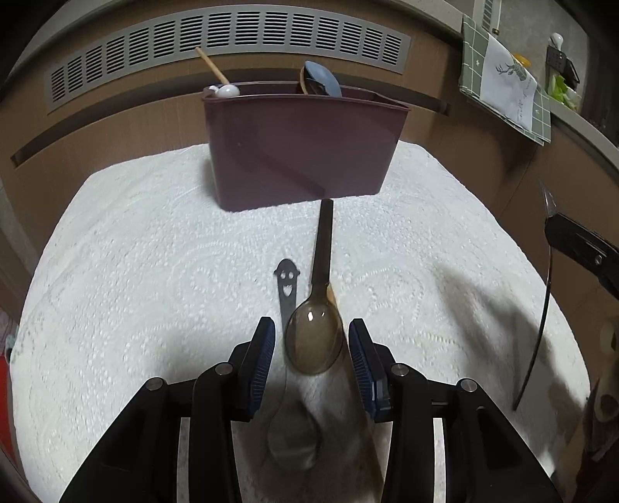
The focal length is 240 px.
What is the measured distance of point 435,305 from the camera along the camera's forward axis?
0.17m

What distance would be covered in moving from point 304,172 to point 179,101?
235 mm

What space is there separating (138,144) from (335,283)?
350 mm

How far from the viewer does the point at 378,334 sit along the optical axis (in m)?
0.14

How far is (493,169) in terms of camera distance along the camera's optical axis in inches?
20.76

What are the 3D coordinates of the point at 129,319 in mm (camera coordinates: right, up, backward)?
(-124, -39, -125)

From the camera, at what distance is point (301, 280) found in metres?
0.17

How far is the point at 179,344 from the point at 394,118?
0.25 m

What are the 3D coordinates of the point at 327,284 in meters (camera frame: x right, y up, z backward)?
(0.011, -0.015, -0.161)

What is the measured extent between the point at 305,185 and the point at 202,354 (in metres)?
0.17

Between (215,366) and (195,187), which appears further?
(195,187)

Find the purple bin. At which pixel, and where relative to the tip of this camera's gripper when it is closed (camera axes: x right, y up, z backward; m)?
[306,151], offset (-0.003, 0.128, -0.055)

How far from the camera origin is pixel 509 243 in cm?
23.7

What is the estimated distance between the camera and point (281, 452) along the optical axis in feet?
0.30

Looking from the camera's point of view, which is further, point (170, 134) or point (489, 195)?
point (489, 195)

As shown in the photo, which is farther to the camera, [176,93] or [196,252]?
[176,93]

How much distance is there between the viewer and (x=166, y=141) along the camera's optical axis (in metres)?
0.28

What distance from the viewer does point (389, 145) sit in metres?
0.21
